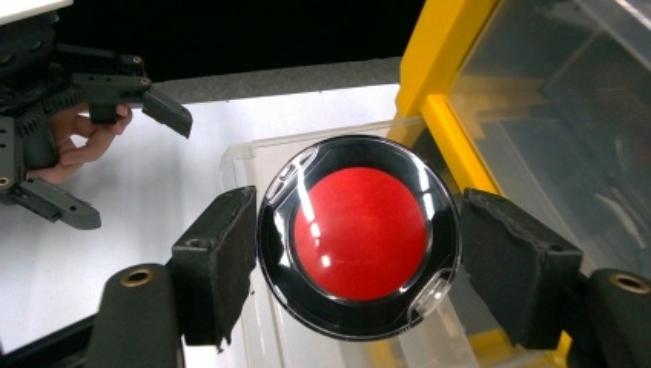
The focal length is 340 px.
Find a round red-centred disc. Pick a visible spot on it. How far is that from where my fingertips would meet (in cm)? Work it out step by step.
Where the fingertips would meet: at (351, 203), depth ≈ 11.2 cm
Round red-centred disc: at (360, 232), depth ≈ 8.4 cm
Forward = object depth - fingertip depth = 8.4 - 11.2 = -2.8 cm
Right of the fingertips ≈ 0.0 cm
Down from the fingertips ≈ 0.6 cm
Distance = √(forward² + right² + down²) = √((-2.8)² + 0.0² + 0.6²) = 2.9 cm
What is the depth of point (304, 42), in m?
0.949
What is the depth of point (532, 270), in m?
0.065
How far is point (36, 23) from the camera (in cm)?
20.0
